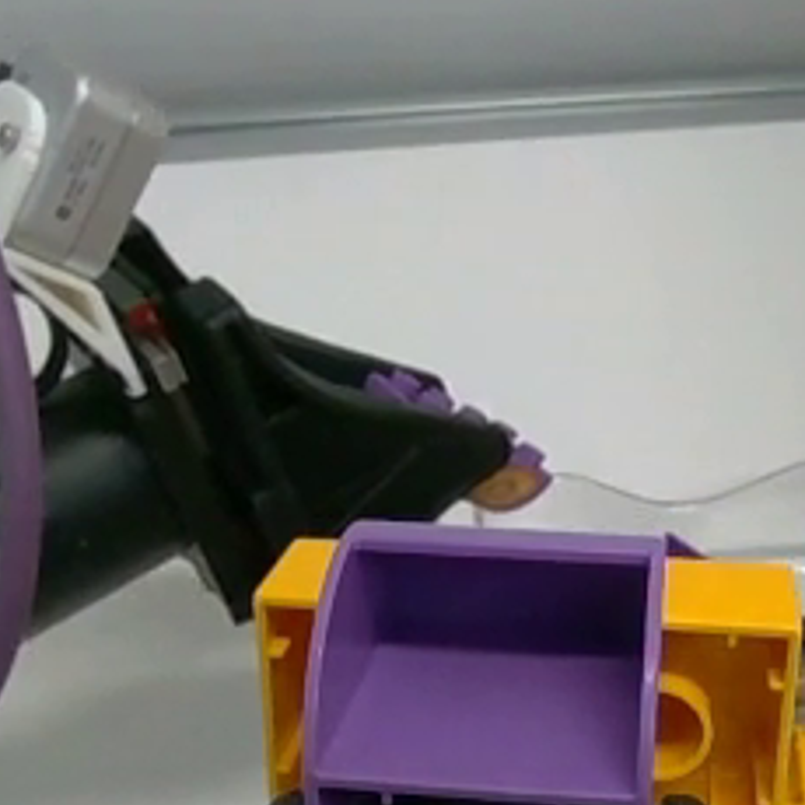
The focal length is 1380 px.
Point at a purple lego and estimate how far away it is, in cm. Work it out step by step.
Location: (481, 666)
Edge pixels: (305, 784), (648, 803)
Size in the image = √((648 - 305)² + (803 - 784)²) = 344 px
Real size ≈ 3.1 cm
Distance from the camera = focal length × real size / size in the image = 1380 × 3.1 / 344 = 12.4 cm
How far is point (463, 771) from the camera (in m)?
0.123
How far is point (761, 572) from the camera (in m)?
0.154
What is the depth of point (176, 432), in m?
0.347
